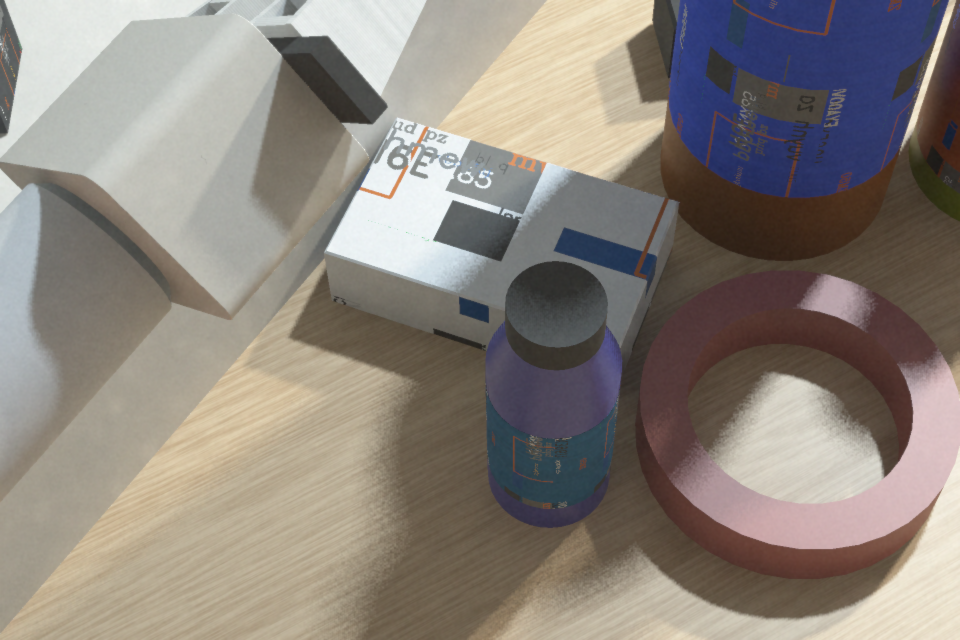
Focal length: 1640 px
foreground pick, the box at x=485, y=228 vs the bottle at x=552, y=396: bottle
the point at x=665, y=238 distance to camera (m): 0.584
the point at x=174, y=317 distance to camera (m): 0.538
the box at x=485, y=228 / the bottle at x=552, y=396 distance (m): 0.113
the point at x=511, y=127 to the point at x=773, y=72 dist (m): 0.146
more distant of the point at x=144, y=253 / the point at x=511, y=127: point at x=511, y=127
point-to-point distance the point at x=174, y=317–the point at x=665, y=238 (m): 0.175
